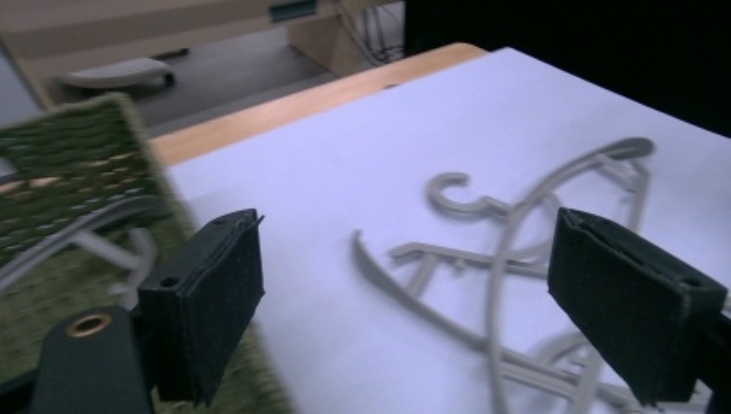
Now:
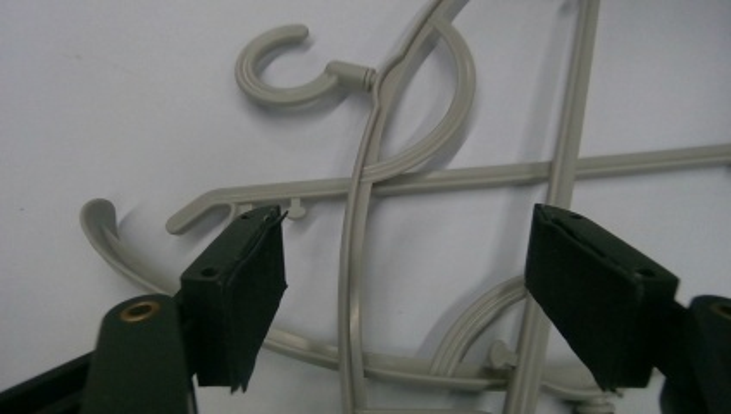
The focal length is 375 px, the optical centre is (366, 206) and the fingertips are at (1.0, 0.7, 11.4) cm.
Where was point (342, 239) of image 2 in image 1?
[486, 286]
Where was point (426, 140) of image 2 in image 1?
[537, 246]
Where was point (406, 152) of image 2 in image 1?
[523, 250]
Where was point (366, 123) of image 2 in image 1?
[498, 232]
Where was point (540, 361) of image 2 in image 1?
[598, 375]
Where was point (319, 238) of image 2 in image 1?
[469, 284]
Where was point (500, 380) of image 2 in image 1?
[574, 376]
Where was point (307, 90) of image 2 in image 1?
[467, 206]
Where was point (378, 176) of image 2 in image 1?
[508, 257]
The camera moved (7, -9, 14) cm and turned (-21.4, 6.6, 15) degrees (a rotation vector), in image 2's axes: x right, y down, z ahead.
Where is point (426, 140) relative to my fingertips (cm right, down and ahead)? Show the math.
Match in image 1: (537, 246)
Lens distortion: small
With the camera's turn undone = (537, 246) rotated by (21.4, -6.6, -15) degrees = (480, 65)
Disparity in y = 65 - 140 = -75 px
Pixels from centre = 65 - 206 = -141 px
Depth = (focal length * move down - pixels from centre * move ahead) / disparity = (375 * (-9) - (-141) * 14) / (-75) = (-3375 - (-1974)) / (-75) = -1401 / (-75) = 18.7 cm
Right of the camera = (x - centre x) * depth / focal length = (426 - 366) * 18.7 / 375 = 3.0 cm
Down from the camera = (y - centre y) * depth / focal length = (140 - 206) * 18.7 / 375 = -3.3 cm
From the fingertips = (right, down, depth) - fingertips = (3.0, -3.3, 18.7) - (1.0, 0.7, 11.4) = (2.0, -4.0, 7.3) cm
Between the fingers? no
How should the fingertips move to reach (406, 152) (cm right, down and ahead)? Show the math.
Match in image 1: (523, 250)
Lens distortion: small
With the camera's turn undone = (523, 250) rotated by (21.4, -6.6, -15) degrees = (468, 73)
Disparity in y = 73 - 152 = -79 px
Pixels from centre = 73 - 206 = -133 px
Depth = (focal length * move down - pixels from centre * move ahead) / disparity = (375 * (-9) - (-133) * 14) / (-79) = (-3375 - (-1862)) / (-79) = -1513 / (-79) = 19.2 cm
Right of the camera = (x - centre x) * depth / focal length = (406 - 366) * 19.2 / 375 = 2.0 cm
Down from the camera = (y - centre y) * depth / focal length = (152 - 206) * 19.2 / 375 = -2.8 cm
From the fingertips = (right, down, depth) - fingertips = (2.0, -2.8, 19.2) - (1.0, 0.7, 11.4) = (1.0, -3.5, 7.8) cm
Between the fingers? no
